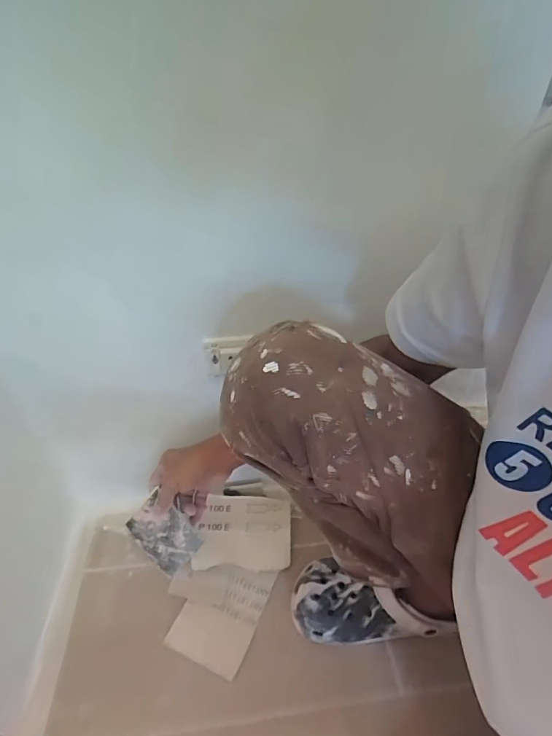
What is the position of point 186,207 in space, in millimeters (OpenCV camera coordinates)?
(-94, -169, 438)

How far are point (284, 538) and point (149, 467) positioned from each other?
246 millimetres

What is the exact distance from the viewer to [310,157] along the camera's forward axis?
0.336m

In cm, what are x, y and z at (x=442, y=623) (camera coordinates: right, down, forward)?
(21.2, 32.5, 53.0)

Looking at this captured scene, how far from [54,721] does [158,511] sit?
27.0 cm

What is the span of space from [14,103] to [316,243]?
1.025ft

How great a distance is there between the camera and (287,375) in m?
0.289

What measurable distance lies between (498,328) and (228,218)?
0.295m

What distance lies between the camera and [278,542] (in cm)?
64.3

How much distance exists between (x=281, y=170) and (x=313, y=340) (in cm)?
16.1

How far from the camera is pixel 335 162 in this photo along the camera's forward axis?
340 millimetres

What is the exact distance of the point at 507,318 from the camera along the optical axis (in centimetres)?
24.9

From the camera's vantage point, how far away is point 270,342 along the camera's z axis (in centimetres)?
30.6

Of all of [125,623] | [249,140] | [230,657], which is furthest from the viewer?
[125,623]

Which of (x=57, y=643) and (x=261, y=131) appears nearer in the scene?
(x=261, y=131)

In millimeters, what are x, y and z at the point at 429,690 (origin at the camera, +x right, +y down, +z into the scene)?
(192, 403, 522)

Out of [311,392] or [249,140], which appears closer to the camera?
[311,392]

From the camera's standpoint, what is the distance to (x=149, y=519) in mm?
581

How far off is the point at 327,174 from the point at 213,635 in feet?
1.928

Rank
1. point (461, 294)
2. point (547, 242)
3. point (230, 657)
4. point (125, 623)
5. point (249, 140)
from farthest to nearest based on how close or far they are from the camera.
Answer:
1. point (125, 623)
2. point (230, 657)
3. point (249, 140)
4. point (461, 294)
5. point (547, 242)

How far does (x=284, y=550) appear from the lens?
637 millimetres

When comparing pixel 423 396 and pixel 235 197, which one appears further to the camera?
pixel 235 197

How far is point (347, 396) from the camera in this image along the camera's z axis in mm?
301
